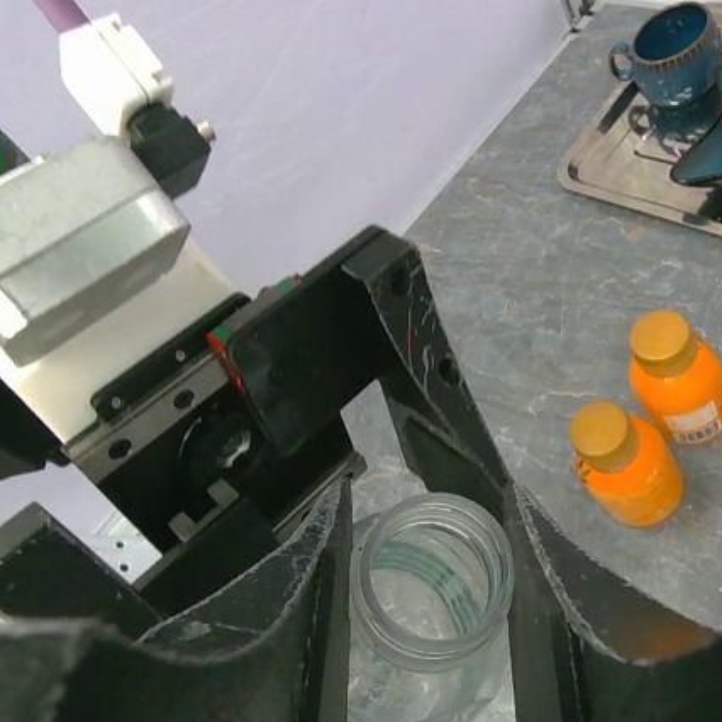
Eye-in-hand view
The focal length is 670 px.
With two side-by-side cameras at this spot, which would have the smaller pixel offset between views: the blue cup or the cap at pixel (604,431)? The blue cup
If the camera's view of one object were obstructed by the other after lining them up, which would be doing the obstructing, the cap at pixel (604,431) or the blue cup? The cap
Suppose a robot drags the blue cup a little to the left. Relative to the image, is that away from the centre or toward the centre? Toward the centre
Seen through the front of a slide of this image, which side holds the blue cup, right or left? Right
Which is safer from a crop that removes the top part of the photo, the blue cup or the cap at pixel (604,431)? The cap
